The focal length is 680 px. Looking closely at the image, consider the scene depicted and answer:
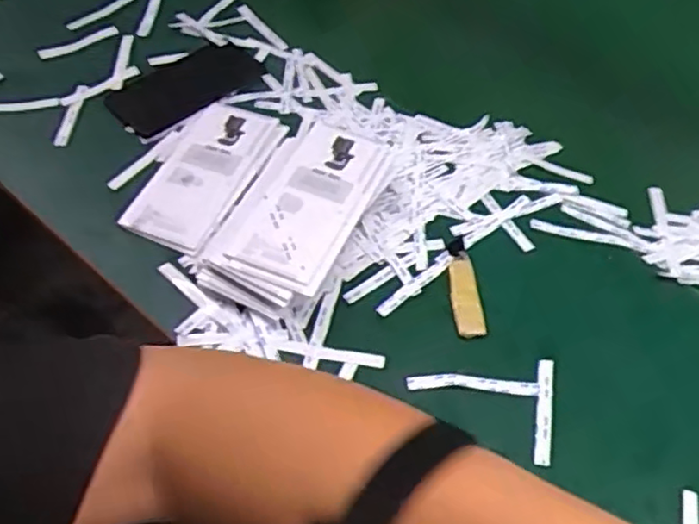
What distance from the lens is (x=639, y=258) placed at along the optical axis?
635mm

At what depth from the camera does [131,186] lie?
0.629 metres

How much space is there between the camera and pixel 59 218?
0.602 metres

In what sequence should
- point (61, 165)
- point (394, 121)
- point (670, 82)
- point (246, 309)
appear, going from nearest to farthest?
point (246, 309) → point (61, 165) → point (394, 121) → point (670, 82)

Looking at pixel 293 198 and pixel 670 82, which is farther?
pixel 670 82

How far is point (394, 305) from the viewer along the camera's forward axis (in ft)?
1.919

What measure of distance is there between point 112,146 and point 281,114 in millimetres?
171

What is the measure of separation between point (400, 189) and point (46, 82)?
0.392m

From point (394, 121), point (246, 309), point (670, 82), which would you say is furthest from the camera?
point (670, 82)

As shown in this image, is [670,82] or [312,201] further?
[670,82]

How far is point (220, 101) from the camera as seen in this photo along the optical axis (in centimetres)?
70.0

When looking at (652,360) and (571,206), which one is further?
(571,206)

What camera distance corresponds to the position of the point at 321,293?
0.575 metres

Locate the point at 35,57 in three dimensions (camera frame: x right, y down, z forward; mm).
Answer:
(-321, -210, 697)

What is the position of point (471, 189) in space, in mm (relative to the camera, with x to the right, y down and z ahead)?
(120, -72, 670)

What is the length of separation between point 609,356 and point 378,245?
21.7 centimetres

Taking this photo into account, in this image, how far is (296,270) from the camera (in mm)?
542

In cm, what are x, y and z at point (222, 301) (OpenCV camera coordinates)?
(-10.4, 3.2, 56.1)

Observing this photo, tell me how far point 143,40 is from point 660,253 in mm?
577

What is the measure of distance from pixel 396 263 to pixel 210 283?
0.537 ft

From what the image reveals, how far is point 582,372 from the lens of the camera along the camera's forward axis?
0.563 metres

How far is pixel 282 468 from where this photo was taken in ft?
0.879

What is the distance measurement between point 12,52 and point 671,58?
122.5 cm
